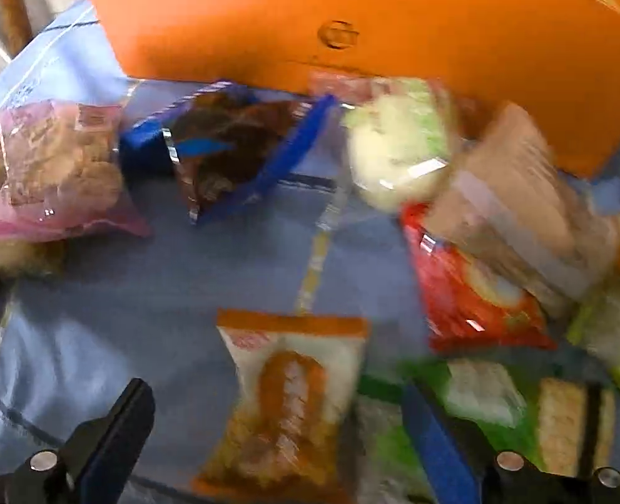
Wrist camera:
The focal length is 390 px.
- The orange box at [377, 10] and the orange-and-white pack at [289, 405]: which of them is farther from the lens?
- The orange box
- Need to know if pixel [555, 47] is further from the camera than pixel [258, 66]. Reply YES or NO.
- NO
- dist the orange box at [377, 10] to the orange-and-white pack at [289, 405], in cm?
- 17.6 cm
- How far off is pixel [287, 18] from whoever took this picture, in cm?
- 17.3 cm
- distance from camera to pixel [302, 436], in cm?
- 12.5 cm
